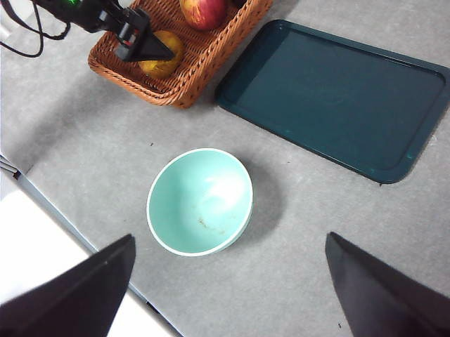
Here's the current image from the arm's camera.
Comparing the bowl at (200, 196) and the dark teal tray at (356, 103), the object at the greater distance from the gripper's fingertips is the dark teal tray.
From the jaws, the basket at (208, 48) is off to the left as seen in the photo.
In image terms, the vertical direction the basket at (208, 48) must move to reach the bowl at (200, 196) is down.
